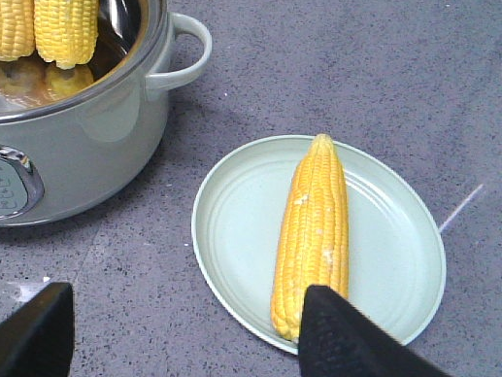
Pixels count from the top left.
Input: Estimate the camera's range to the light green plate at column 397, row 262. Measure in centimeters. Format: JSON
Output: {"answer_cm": 38.5}
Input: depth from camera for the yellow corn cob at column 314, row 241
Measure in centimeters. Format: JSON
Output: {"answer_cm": 34.7}
